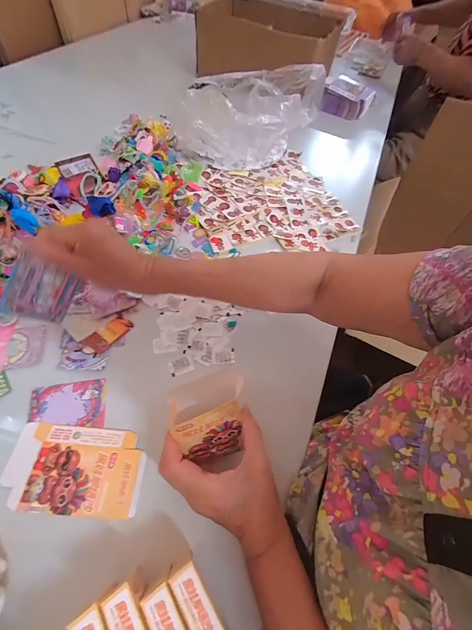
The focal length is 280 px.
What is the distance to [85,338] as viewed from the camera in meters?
0.381

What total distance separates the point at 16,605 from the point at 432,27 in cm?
188.2

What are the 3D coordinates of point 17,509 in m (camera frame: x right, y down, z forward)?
(-0.220, 0.195, 0.278)

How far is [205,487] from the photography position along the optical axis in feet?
0.802

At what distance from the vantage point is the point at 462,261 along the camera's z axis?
0.715 feet

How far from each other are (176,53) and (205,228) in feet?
3.237

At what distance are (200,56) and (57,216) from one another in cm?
89.0

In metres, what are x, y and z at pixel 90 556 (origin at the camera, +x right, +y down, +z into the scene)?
(-0.141, 0.233, 0.267)

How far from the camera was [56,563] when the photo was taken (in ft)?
0.867

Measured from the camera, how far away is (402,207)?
738mm

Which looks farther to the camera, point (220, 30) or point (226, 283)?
point (220, 30)

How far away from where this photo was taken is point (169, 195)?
54.7 cm

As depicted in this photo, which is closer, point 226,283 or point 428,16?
point 226,283

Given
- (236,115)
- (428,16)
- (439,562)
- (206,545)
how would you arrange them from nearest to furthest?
(439,562) → (206,545) → (236,115) → (428,16)

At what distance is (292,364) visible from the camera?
393 mm

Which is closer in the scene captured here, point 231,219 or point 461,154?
point 231,219

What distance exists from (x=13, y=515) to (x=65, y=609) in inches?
3.85

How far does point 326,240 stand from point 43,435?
0.534 m

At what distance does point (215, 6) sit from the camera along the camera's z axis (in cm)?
74.6

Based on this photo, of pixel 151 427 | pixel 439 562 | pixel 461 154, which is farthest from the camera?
pixel 461 154

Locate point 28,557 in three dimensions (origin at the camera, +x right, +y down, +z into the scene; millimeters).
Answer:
(-198, 232, 264)

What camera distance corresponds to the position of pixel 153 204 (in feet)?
1.788

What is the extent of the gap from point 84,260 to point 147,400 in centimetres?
18.3
